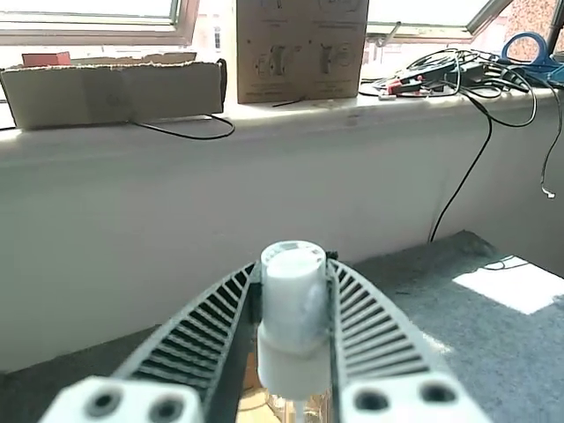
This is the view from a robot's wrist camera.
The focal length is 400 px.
- Roughly how far is the plain white wall @ (x=131, y=220) from the sill @ (x=264, y=109) in the actual scene? Measure in inches. Number only.
= 7.7
- The surface at (x=222, y=14) to the surface at (x=434, y=202), how far? Measure in inches. Number only.
= 17.3
- Ranking the surface at (x=278, y=92) and the plain white wall @ (x=131, y=220) by distance from the camera, which comes out farther?
= surface at (x=278, y=92)
